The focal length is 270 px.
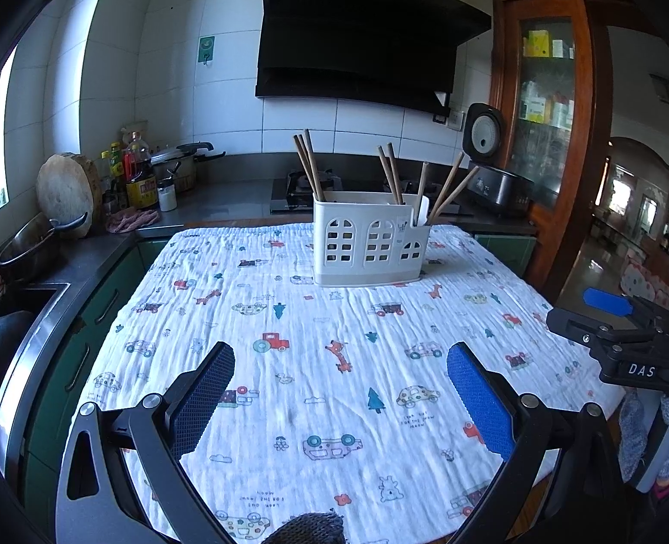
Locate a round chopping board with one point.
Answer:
(65, 191)

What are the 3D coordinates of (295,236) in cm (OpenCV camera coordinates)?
(-8.8, -7.9, 58.9)

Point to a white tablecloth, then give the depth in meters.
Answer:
[295, 336], 0.335 meters

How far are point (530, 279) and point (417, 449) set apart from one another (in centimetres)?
117.8

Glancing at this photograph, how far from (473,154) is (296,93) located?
0.866m

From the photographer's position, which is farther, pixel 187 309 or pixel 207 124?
pixel 207 124

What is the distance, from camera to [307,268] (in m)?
0.479

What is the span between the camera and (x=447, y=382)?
0.277 metres

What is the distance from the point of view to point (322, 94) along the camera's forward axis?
3.080ft

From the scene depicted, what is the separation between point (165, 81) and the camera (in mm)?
781

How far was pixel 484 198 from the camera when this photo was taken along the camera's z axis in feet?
3.275

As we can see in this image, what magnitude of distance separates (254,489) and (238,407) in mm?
92

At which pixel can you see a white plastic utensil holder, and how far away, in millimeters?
(369, 238), 400 millimeters

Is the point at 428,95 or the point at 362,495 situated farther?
the point at 428,95

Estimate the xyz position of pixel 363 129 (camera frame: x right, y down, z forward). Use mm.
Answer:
(133, -664, 1107)

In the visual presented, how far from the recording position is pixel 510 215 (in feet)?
3.163

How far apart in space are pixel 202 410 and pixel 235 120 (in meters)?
1.218

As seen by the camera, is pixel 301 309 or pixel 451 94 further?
pixel 451 94

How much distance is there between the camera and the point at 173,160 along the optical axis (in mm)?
823

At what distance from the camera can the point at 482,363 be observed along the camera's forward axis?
0.299 meters
